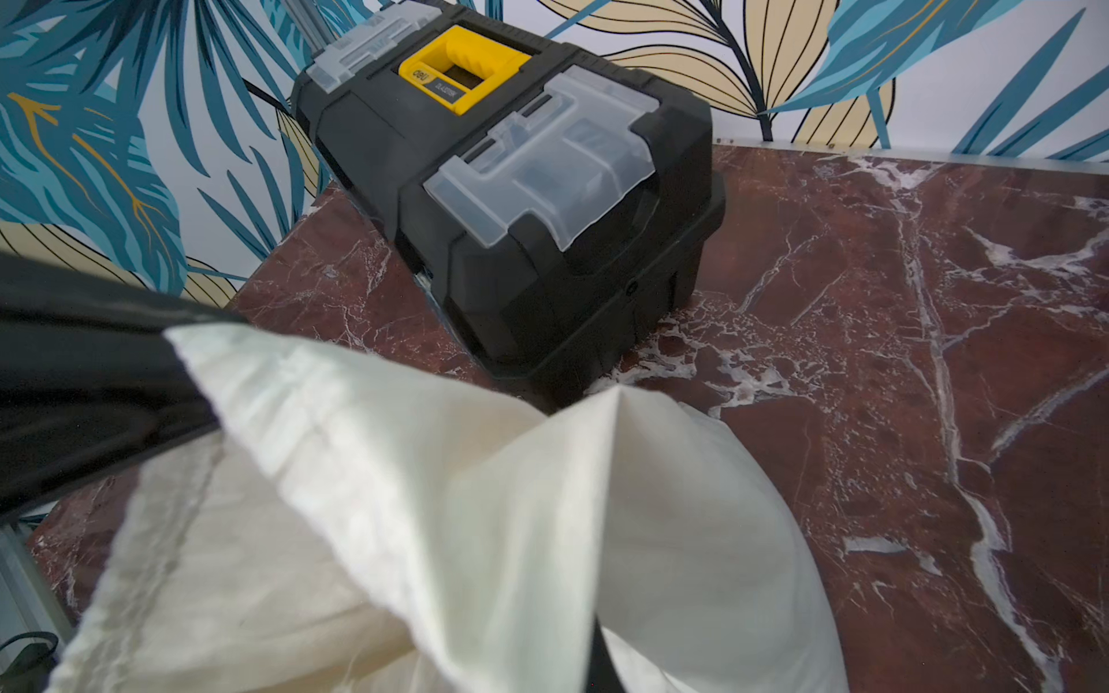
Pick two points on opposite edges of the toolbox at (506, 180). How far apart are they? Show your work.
Physical size ≈ 19.2 cm
Opposite edges: (403, 260), (649, 73)
Size in the image = √((649 - 403)² + (260 - 73)²) = 309 px
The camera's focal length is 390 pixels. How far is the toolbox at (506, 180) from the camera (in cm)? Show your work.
Distance from the camera = focal length × physical size / size in the image = 390 × 19.2 / 309 = 24.2 cm
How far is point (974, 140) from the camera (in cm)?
37.5
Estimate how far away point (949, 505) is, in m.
0.251
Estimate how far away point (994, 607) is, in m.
0.225
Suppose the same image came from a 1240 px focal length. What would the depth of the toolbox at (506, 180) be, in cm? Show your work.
Distance from the camera = focal length × physical size / size in the image = 1240 × 19.2 / 309 = 77.0 cm
